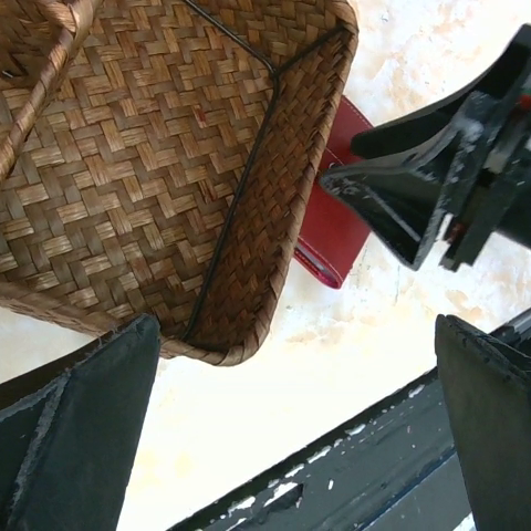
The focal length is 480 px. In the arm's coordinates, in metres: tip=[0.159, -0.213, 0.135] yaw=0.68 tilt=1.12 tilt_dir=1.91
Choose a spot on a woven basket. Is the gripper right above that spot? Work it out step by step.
Woven basket: pixel (71, 154)
Spot straight below the gripper: (161, 330)
Gap right in the picture: about -0.051 m
Gap up in the picture: about 0.084 m
Picture right, in the arm's axes = (cos(yaw), sin(yaw)) = (cos(0.68), sin(0.68)) = (0.778, 0.629)
Picture up, in the arm's axes = (-sin(yaw), cos(yaw)) = (-0.629, 0.778)
Move = gap right * picture right + gap up * picture up = -0.051 * (0.778, 0.629) + 0.084 * (-0.629, 0.778) = (-0.093, 0.033) m
New position = tip + move = (0.159, -0.213) + (-0.093, 0.033) = (0.066, -0.180) m
Length of the move = sqrt((-0.093)^2 + 0.033^2) = 0.099 m
Lined up (within 0.02 m)? 0.099 >= 0.02, so no
